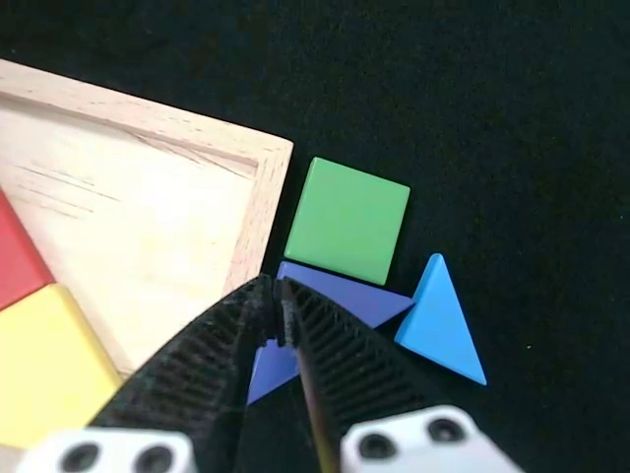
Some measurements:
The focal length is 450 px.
Are the camera and the surface at (576, 167) separated by more than 0.22 m? Reply YES or NO.
Answer: NO.
how far away is the surface at (462, 145) from the camera in this shot
Answer: About 0.167 m.
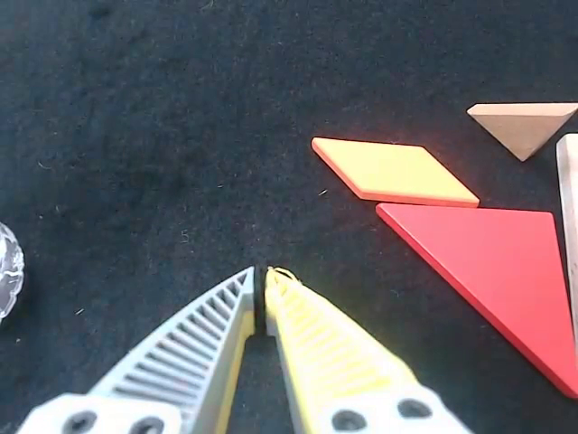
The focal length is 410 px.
Are the camera and the surface at (214, 14) separated by more than 0.1 m? Reply YES or NO.
Answer: YES.
how far away is the surface at (528, 87) from the camera in this shot
Answer: About 0.195 m.
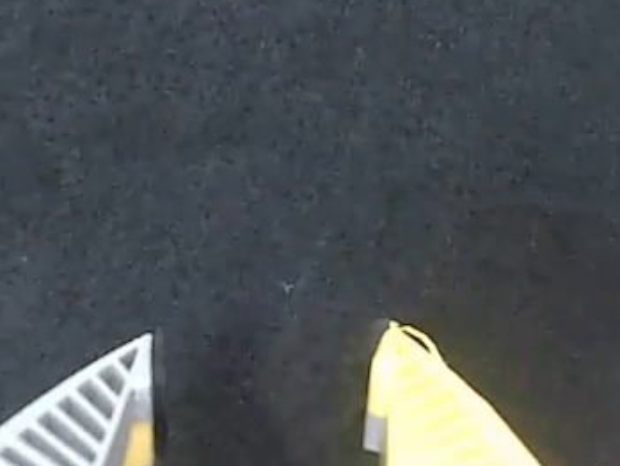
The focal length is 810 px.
Are the camera and the surface at (322, 383) separated by more than 0.09 m? Reply YES or NO.
Answer: YES.
how far away is the surface at (80, 417) from the camera in this shot
Answer: About 0.107 m.
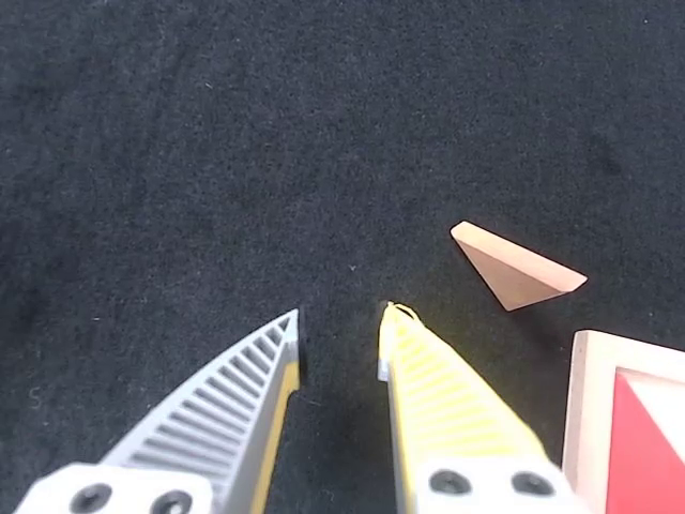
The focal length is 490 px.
Are the camera and the surface at (123, 206) separated by more than 0.3 m? Reply YES or NO.
Answer: NO.
how far away is the surface at (639, 427) from the camera in this shot
Answer: About 0.156 m.
